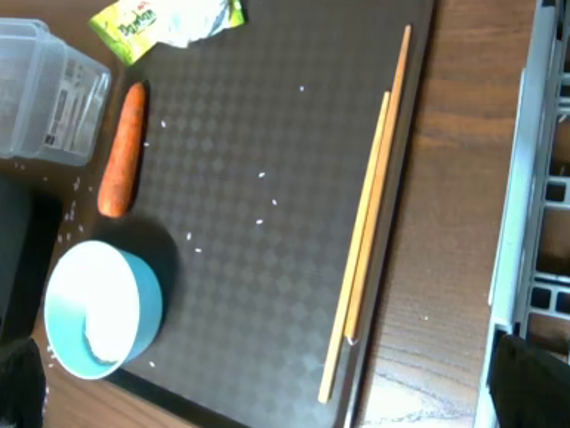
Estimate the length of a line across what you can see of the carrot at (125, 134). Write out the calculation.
Real size ≈ 13.6 cm
Edges: (111, 217), (135, 83)
Apparent size = √((135 − 111)² + (217 − 83)²) = 136 px
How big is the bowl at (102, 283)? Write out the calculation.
Real size ≈ 11.7 cm
Edges: (103, 243), (103, 376)
Apparent size = 376 − 243 = 133 px
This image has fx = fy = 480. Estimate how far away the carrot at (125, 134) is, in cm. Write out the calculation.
Depth = focal length × real size ÷ apparent size = 480 × 13.6 ÷ 136 = 48.0 cm
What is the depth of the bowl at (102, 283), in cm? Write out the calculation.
Depth = focal length × real size ÷ apparent size = 480 × 11.7 ÷ 133 = 42.2 cm
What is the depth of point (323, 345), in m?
0.367
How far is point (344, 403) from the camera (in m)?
0.354
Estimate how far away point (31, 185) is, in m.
0.561
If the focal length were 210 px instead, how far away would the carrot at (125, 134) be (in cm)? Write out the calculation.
Depth = focal length × real size ÷ apparent size = 210 × 13.6 ÷ 136 = 21.0 cm
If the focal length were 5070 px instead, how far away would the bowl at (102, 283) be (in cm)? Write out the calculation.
Depth = focal length × real size ÷ apparent size = 5070 × 11.7 ÷ 133 = 446.0 cm
